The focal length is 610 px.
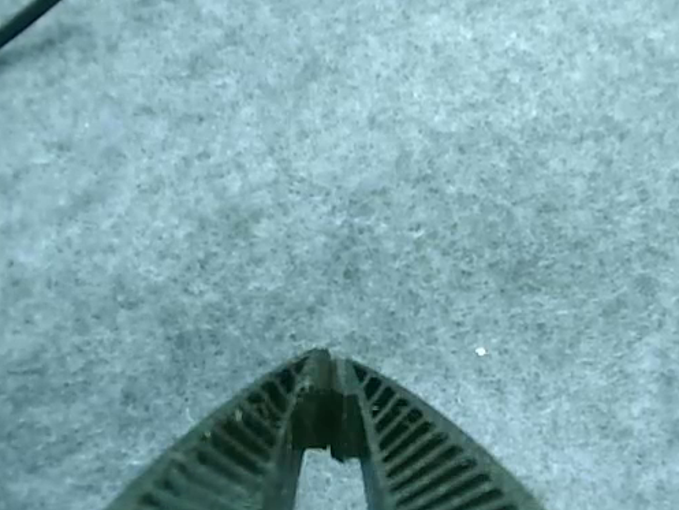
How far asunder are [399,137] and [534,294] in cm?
5.4

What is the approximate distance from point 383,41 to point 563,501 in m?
0.127

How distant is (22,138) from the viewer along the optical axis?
16.0cm

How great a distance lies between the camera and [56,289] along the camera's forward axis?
0.493 feet

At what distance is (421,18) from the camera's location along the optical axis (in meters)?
0.175

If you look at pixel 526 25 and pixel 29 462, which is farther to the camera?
pixel 526 25

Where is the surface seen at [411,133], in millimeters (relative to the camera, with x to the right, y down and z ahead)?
(19, -33, 164)

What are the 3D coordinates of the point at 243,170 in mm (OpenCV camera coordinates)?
(-24, -22, 160)

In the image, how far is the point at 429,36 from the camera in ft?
0.567

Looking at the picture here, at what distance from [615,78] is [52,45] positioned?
0.153 m

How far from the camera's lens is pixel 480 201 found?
16.0cm

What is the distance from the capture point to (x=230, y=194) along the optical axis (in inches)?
6.21

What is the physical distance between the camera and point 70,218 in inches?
6.10

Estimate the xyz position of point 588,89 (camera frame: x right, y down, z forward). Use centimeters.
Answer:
(7.0, -4.6, 17.0)

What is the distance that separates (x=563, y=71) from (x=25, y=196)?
145 millimetres

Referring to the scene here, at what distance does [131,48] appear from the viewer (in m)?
0.168

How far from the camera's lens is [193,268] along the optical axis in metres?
0.152

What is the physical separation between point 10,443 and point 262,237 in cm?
7.1
